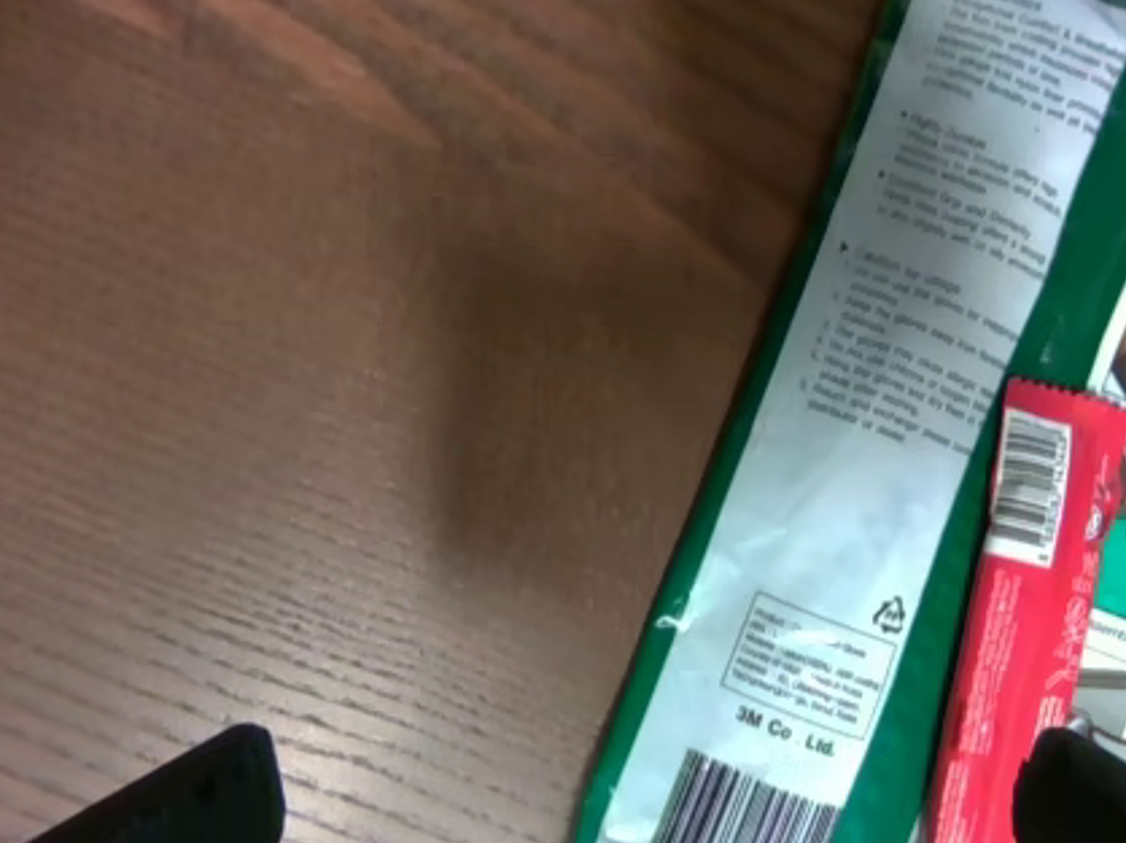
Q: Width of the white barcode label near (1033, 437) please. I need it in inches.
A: Something like 0.6 inches.
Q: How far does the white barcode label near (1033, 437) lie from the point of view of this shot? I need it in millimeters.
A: Somewhere near 194 millimeters.
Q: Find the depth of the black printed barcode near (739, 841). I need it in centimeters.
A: That's 19.1 centimeters.
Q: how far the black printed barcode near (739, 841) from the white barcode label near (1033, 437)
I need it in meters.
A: Approximately 0.110 meters.
